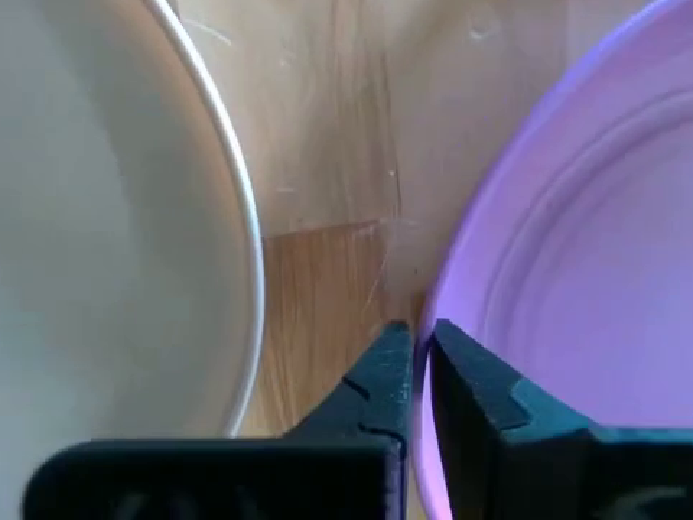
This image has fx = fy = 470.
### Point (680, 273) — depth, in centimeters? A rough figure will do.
12 centimeters.

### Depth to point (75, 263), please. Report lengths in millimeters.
112 millimeters.

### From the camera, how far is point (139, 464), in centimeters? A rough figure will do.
4 centimeters.

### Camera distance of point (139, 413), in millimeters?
124 millimeters.

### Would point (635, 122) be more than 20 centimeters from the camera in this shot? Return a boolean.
False

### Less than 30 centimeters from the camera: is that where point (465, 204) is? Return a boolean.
True

